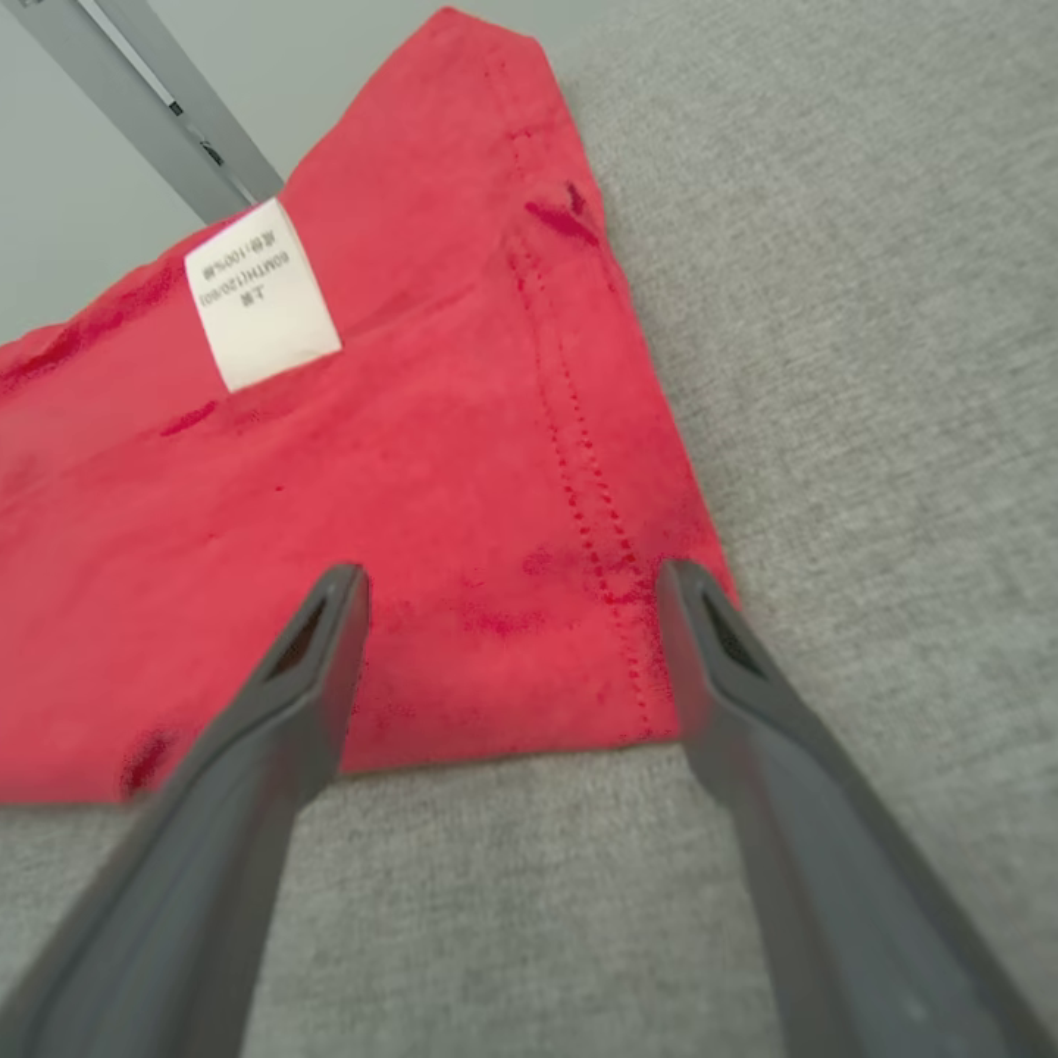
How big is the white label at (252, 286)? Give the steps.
True size ≈ 3.2 cm
Opposite edges: (228, 226), (286, 371)
Size in the image = √((286 - 228)² + (371 - 226)²) = 156 px
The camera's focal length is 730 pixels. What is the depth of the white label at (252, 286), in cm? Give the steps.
Depth = focal length · true size / size in the image = 730 · 3.2 / 156 = 15.0 cm
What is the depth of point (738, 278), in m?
0.130
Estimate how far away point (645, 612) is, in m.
0.102
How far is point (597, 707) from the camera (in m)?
0.099
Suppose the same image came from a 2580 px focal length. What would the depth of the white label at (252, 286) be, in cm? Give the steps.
Depth = focal length · true size / size in the image = 2580 · 3.2 / 156 = 52.9 cm
